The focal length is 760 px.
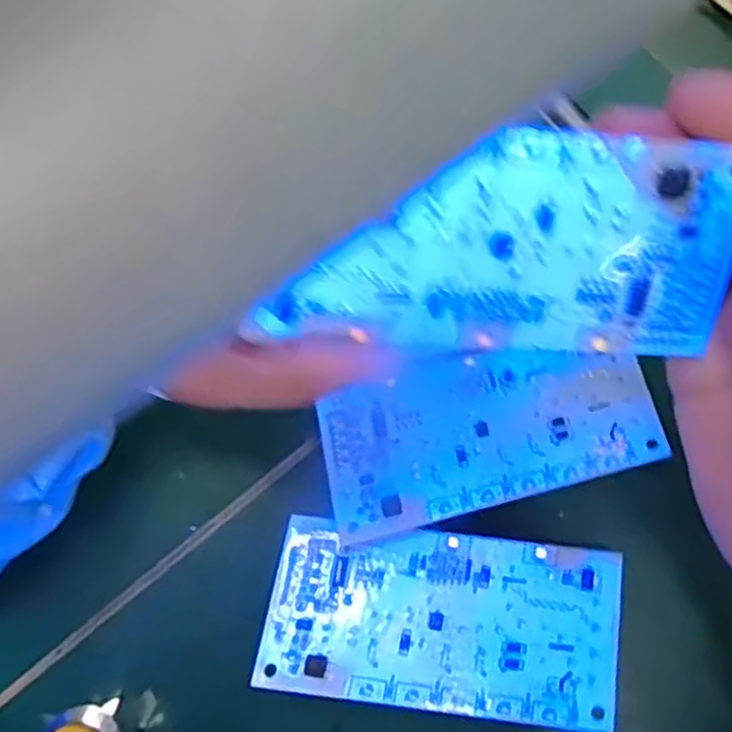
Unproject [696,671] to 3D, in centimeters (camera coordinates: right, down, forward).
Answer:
(12.4, 11.3, 26.6)

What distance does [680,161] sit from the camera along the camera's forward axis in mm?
155

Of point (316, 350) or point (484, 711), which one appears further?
point (484, 711)

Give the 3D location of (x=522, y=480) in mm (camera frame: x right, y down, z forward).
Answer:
(55, 38, 252)

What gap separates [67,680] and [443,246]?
20.6 cm

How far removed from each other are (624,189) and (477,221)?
3.3 centimetres

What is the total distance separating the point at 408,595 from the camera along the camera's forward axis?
0.26 m

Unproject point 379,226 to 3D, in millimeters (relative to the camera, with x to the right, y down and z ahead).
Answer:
(5, -31, 171)

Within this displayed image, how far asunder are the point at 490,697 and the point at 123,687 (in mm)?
125

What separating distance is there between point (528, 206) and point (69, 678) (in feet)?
0.74

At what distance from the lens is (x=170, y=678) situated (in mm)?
276

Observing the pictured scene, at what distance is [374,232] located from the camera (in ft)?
0.56

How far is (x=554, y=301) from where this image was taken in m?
0.18

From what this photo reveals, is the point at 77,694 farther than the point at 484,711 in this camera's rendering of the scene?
Yes

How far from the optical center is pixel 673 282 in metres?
0.17

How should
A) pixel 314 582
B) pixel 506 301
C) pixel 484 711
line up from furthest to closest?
pixel 314 582, pixel 484 711, pixel 506 301

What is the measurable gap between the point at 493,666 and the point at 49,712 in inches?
5.86

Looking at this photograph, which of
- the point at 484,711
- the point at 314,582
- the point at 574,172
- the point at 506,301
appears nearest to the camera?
the point at 574,172

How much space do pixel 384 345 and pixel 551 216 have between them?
0.05 metres

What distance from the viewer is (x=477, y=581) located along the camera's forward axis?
0.25m

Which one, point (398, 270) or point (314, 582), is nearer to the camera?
point (398, 270)

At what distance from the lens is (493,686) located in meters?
0.24

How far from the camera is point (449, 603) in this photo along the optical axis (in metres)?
0.25
